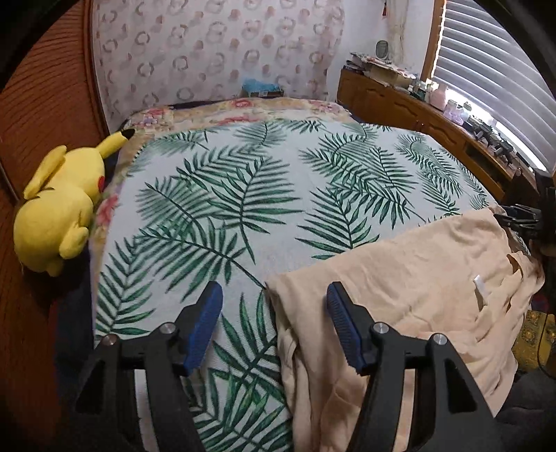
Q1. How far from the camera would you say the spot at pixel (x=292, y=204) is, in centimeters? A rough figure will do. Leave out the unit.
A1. 21

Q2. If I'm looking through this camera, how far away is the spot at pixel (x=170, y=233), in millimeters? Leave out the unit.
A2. 174

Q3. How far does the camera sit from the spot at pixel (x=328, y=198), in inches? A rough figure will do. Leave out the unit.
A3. 9

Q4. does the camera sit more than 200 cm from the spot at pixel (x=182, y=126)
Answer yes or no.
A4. no

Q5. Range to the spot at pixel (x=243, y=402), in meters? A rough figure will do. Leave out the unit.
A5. 0.10

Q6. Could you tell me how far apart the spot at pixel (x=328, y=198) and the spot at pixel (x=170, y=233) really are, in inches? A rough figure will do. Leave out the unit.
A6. 6

